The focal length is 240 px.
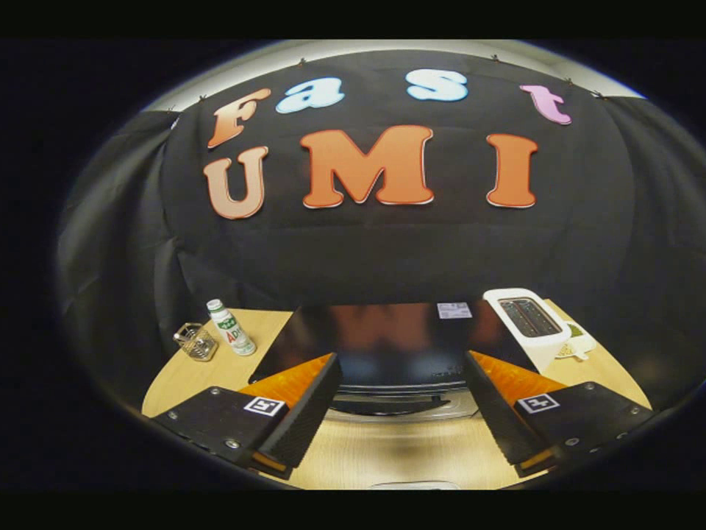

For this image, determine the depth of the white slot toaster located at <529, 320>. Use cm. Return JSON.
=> {"estimate_cm": 34.1}
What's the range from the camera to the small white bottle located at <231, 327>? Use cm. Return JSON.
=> {"estimate_cm": 50.3}
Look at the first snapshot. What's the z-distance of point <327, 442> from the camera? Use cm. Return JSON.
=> {"estimate_cm": 30.1}
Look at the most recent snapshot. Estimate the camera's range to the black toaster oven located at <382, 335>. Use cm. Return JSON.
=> {"estimate_cm": 32.1}
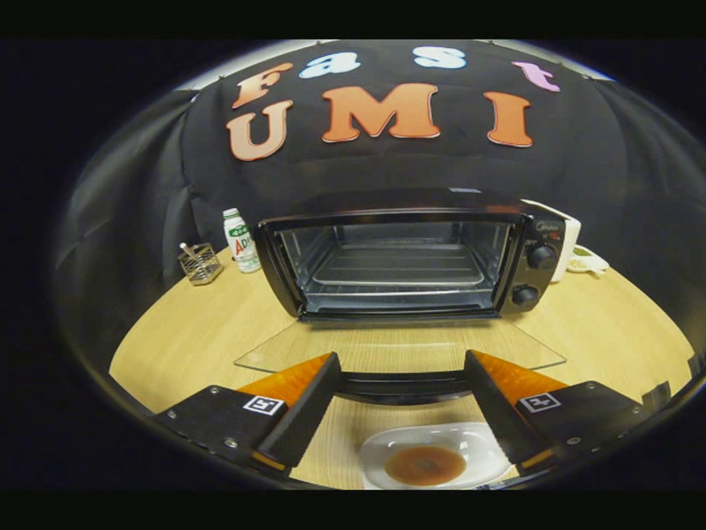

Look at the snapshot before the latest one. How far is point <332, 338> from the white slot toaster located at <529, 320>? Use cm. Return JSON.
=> {"estimate_cm": 35.0}
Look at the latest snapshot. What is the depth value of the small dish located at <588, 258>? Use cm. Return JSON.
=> {"estimate_cm": 42.6}
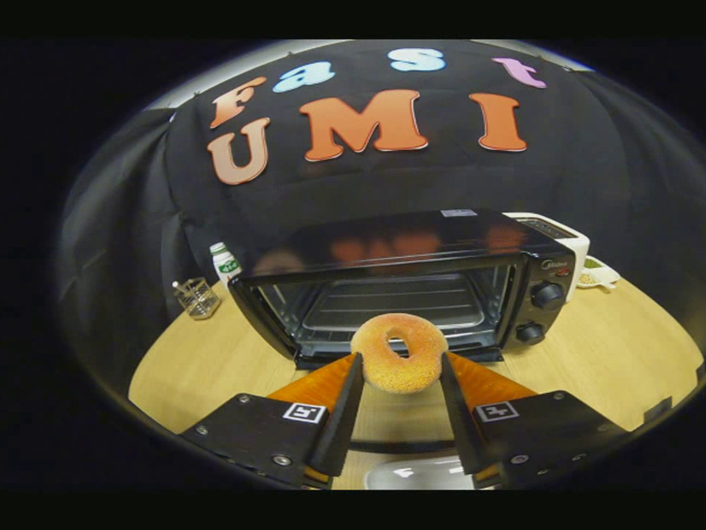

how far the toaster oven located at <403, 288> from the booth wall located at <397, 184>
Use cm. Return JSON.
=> {"estimate_cm": 45.3}
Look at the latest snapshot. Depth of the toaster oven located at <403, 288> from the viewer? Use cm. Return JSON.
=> {"estimate_cm": 39.2}
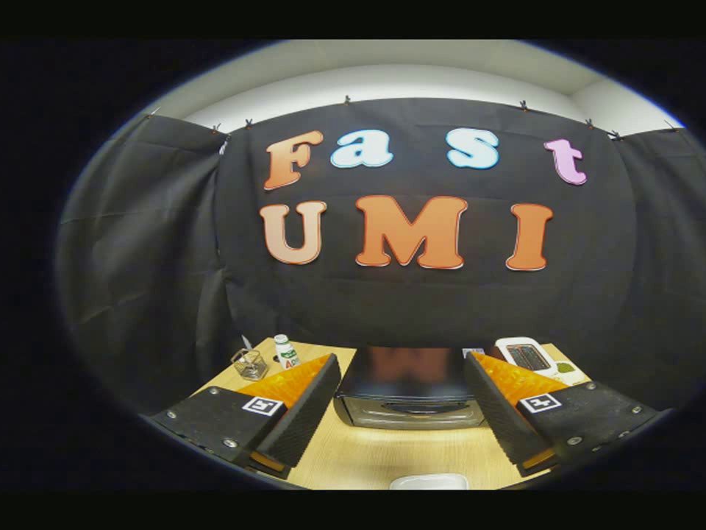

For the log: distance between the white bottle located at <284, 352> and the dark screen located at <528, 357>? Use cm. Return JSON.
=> {"estimate_cm": 66.8}
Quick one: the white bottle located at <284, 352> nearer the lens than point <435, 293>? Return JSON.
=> {"estimate": true}
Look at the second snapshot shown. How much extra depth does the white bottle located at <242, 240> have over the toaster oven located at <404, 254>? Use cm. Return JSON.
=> {"estimate_cm": 11.3}
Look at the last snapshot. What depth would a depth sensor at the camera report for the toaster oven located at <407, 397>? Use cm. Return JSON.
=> {"estimate_cm": 35.3}
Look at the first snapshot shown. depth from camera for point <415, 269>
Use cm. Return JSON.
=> {"estimate_cm": 74.5}
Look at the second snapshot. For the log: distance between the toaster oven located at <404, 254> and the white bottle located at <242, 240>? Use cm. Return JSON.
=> {"estimate_cm": 38.1}
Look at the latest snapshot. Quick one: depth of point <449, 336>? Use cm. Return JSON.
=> {"estimate_cm": 83.8}
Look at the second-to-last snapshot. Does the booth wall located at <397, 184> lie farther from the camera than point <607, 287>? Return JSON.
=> {"estimate": true}
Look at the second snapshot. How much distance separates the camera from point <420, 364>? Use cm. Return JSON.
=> {"estimate_cm": 27.4}
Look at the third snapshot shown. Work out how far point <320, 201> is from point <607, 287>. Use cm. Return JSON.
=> {"estimate_cm": 89.4}
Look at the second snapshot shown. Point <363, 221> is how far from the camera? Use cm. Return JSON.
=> {"estimate_cm": 24.5}
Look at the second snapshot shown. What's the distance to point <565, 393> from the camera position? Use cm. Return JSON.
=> {"estimate_cm": 5.4}
